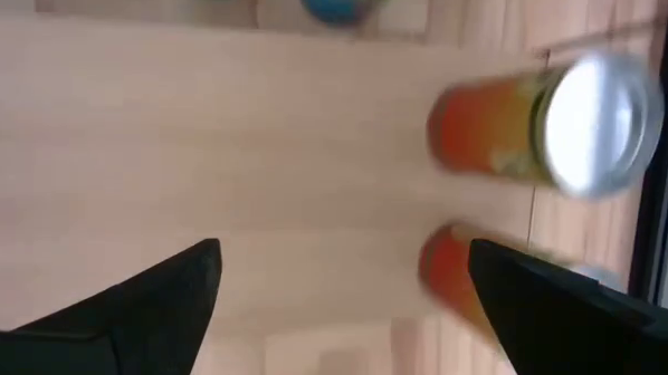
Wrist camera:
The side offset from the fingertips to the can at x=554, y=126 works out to 3.8 inches to the right.
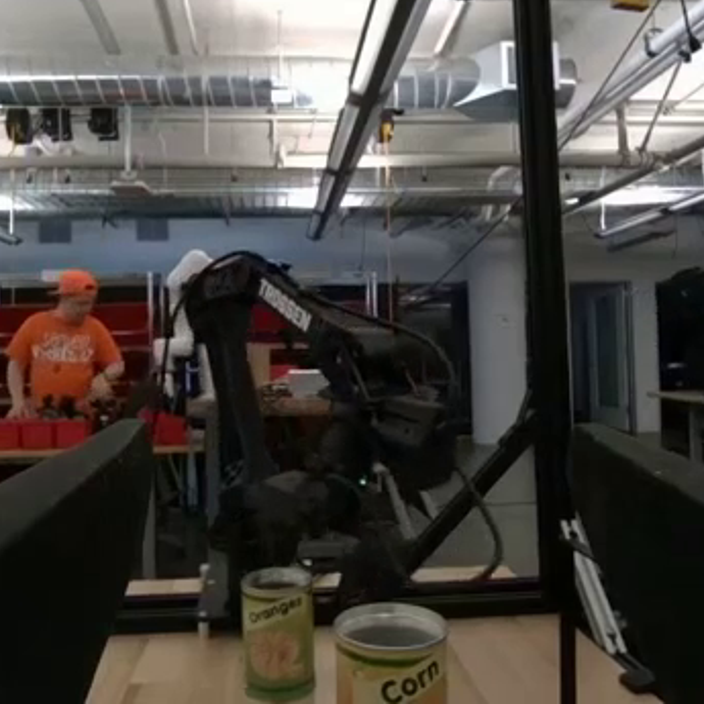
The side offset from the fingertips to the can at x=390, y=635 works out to 1.3 inches to the right.
